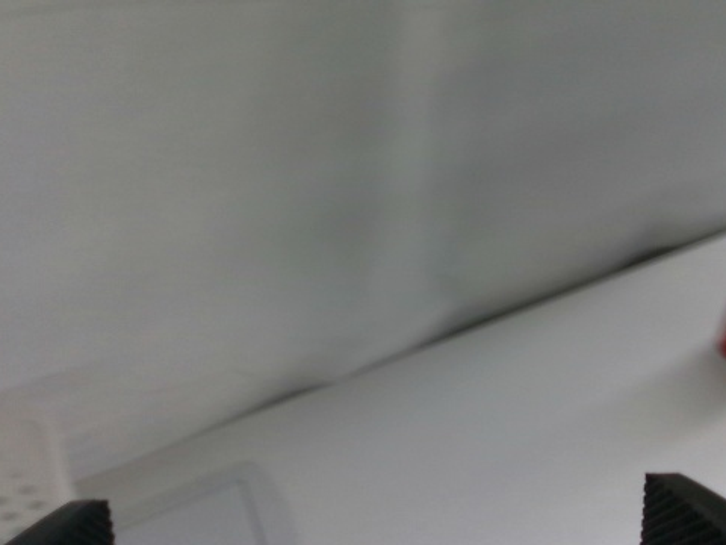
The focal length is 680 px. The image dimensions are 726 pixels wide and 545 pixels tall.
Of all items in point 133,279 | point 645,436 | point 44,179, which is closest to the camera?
point 44,179

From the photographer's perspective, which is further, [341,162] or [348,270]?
[348,270]

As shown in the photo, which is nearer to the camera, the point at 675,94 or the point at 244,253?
the point at 244,253

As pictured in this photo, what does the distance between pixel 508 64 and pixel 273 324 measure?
0.782 feet

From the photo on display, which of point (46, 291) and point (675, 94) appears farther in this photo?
point (675, 94)

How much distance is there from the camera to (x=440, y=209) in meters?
0.492

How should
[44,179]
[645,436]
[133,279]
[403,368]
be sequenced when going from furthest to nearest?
[403,368] > [645,436] > [133,279] > [44,179]

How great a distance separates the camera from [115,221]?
0.388 meters

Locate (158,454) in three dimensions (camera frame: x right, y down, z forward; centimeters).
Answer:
(-15.2, 13.6, 52.4)

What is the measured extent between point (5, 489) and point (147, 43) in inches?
10.86

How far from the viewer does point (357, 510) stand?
0.477 m

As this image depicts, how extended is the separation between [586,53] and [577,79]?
19 mm

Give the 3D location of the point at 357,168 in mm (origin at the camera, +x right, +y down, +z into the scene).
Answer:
(-3, -65, 432)

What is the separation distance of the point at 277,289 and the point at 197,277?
5.8 centimetres

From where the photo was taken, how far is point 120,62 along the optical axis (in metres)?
0.333

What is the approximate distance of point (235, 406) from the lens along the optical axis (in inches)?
20.84

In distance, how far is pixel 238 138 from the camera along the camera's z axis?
15.17 inches

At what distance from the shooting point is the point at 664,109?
0.531 meters

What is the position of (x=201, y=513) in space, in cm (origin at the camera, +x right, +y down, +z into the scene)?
(-11.2, 16.9, 48.9)

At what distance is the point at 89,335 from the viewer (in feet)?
1.406

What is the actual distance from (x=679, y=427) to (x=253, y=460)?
31.3 cm

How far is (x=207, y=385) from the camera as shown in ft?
1.644

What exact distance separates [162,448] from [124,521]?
0.181 ft
